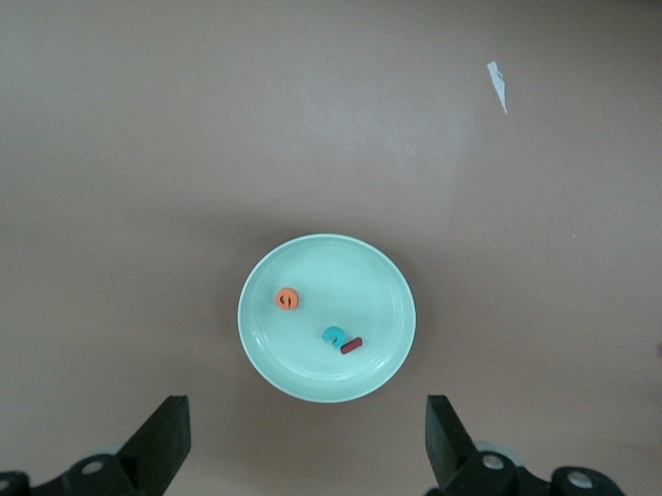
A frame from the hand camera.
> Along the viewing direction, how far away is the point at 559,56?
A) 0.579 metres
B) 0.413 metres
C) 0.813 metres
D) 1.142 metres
B
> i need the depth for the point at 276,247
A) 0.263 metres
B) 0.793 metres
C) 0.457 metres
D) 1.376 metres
C
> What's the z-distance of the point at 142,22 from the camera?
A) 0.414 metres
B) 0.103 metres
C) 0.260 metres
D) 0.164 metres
A
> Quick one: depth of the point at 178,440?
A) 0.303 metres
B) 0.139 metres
B
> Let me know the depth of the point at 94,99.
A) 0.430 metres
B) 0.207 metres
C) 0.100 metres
A
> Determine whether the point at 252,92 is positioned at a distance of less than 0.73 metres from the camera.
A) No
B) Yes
B
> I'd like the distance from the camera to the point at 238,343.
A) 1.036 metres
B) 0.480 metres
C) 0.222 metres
B
